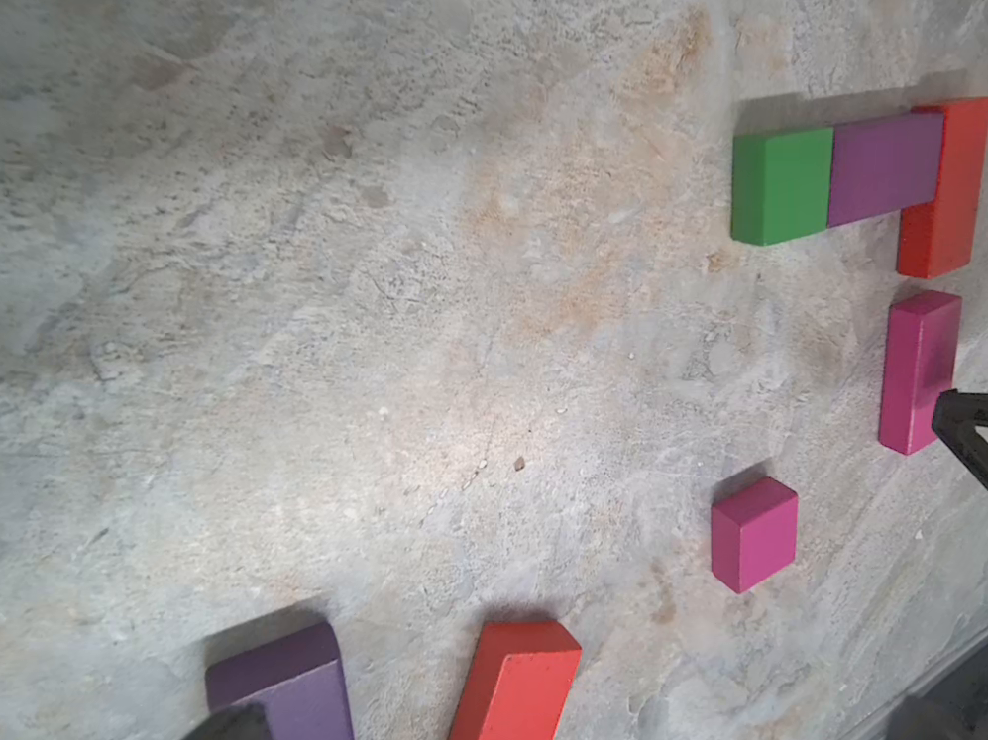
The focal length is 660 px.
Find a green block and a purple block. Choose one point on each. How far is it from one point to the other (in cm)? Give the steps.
Green block: pixel (782, 165), depth ≈ 19.6 cm
Purple block: pixel (286, 674), depth ≈ 15.6 cm
Gap in the image plane ≈ 17.7 cm
Depth gap = 19.6 - 15.6 = 4.0 cm
Total distance = √(gap in the image plane² + depth gap²) = √(17.7² + 4.0²) = 18.1 cm
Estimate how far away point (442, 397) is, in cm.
17.2
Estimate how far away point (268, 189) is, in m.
0.138
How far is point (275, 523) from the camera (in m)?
0.158
